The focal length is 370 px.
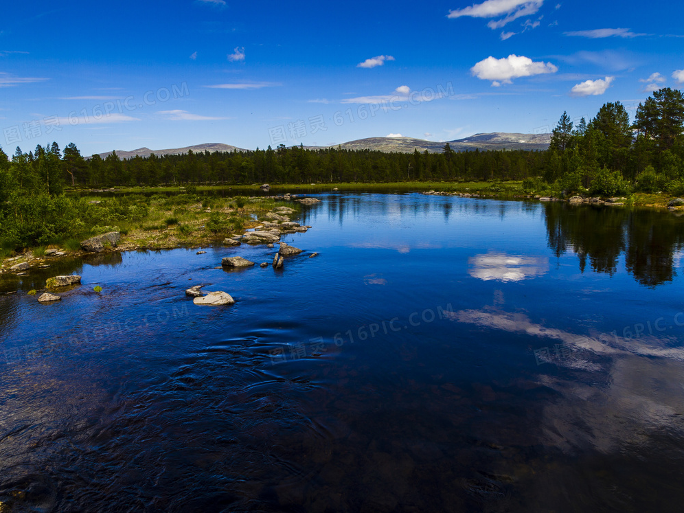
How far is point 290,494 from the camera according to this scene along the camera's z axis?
8.10 meters

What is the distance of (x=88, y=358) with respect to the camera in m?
14.1

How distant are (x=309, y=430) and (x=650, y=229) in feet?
149

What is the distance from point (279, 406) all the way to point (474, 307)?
11.7 metres

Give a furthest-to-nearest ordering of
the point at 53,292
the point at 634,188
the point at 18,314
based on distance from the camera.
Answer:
the point at 634,188 → the point at 53,292 → the point at 18,314

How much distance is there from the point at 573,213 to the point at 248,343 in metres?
57.5

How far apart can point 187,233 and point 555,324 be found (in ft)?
113

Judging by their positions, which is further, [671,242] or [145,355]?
[671,242]

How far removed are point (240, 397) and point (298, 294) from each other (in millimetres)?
9776

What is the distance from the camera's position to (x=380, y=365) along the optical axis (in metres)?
13.6

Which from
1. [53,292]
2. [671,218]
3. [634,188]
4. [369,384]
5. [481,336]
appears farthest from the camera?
[634,188]

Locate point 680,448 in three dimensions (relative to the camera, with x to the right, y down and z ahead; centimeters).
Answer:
(847, 480, 911)

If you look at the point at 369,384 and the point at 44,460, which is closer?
the point at 44,460

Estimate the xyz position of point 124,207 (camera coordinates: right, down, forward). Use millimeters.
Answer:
(-28281, -6332, 49026)

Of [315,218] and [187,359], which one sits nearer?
[187,359]

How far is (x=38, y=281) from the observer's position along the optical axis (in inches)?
933

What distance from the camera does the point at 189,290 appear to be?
21.1 m

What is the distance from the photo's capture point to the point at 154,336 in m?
15.8

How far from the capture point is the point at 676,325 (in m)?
15.9

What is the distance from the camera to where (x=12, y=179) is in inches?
1202

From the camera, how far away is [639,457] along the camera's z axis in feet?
29.0

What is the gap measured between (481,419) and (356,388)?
153 inches

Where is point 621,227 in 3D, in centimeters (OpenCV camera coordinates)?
(3164, -325, 4139)
